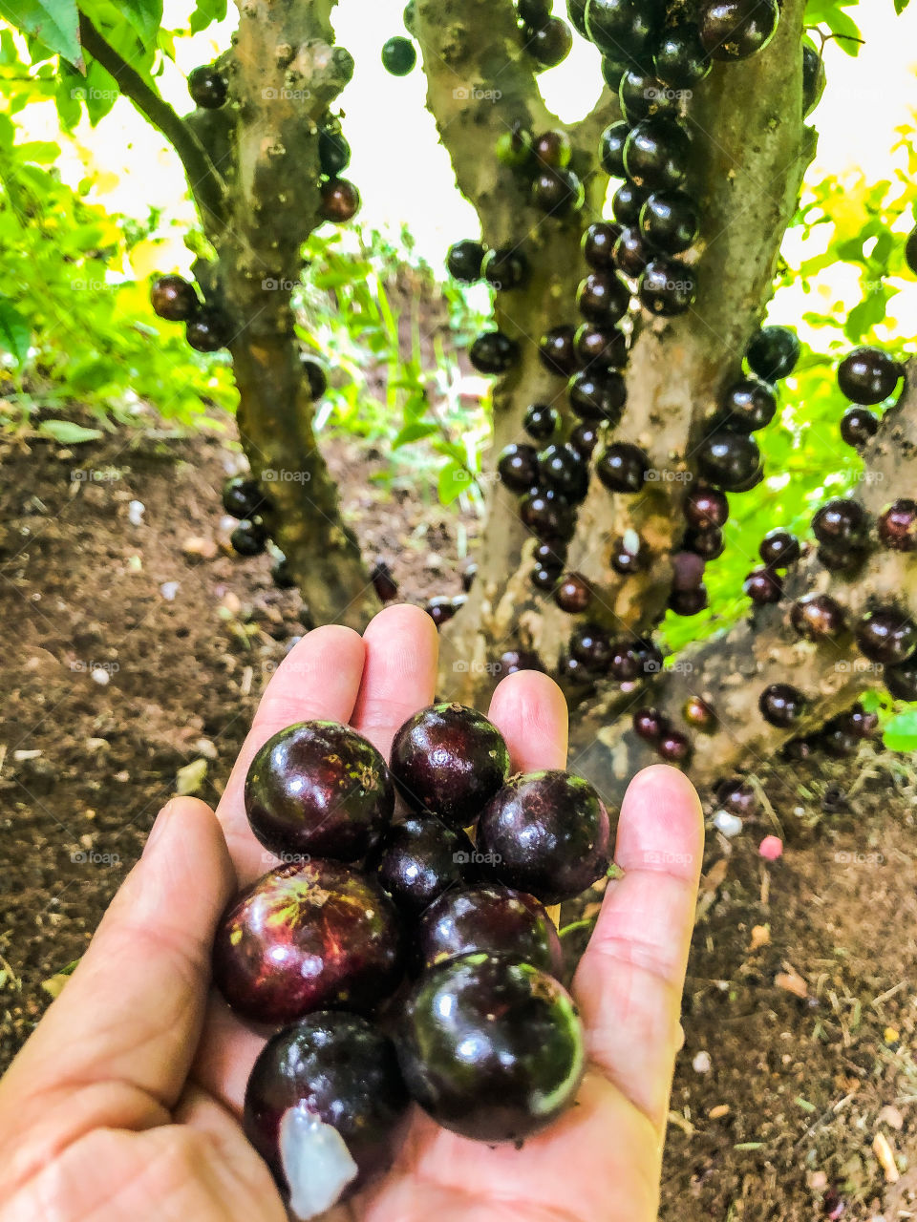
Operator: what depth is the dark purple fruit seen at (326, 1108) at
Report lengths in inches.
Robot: 6.3 in
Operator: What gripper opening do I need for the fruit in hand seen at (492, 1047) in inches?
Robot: 1.0 in
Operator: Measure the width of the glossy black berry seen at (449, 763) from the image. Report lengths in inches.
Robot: 0.8 in
